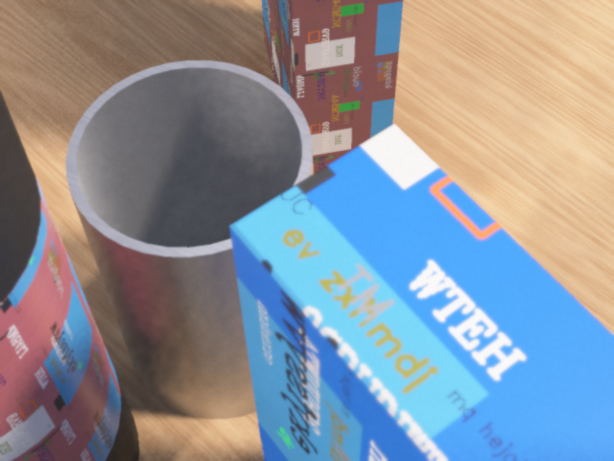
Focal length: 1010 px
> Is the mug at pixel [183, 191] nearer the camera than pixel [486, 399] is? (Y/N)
N
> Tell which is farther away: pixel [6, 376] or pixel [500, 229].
pixel [6, 376]
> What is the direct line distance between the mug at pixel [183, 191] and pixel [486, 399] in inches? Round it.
8in
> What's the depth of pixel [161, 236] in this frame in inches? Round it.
15in
